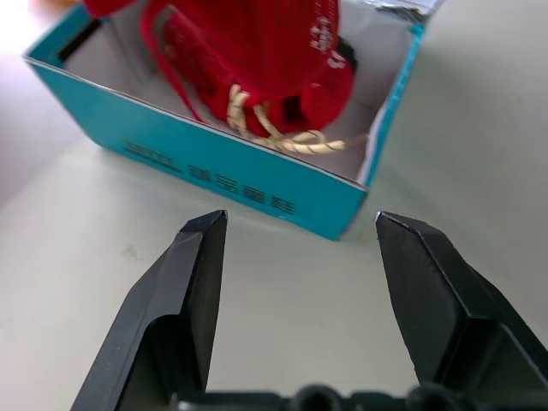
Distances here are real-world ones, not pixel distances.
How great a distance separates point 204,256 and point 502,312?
59 mm

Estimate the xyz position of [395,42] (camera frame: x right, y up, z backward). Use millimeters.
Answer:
(86, 117, -237)

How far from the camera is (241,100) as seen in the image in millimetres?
229

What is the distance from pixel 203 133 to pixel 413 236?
0.413 feet

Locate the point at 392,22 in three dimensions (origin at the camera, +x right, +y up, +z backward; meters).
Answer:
(0.082, 0.129, -0.232)

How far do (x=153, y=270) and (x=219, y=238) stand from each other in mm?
24

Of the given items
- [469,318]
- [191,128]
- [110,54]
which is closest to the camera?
[469,318]

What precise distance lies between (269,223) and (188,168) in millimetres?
64

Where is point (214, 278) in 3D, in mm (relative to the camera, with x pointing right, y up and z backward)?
(-15, -18, -83)

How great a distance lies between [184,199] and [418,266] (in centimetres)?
18.0

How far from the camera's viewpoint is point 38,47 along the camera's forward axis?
0.631ft

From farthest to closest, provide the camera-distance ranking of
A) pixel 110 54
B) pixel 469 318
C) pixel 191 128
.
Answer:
pixel 110 54, pixel 191 128, pixel 469 318

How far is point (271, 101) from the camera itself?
0.22 m

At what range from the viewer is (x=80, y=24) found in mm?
210

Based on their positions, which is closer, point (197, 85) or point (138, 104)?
point (138, 104)

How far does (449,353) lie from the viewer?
6.5 cm

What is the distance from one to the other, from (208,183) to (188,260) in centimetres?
16.3

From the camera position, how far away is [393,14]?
0.23 metres

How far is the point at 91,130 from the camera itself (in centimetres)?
23.7

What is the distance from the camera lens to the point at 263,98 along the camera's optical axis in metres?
0.22

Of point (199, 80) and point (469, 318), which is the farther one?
point (199, 80)

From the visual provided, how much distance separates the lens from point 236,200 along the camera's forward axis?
0.23m

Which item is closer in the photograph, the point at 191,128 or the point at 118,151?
the point at 191,128
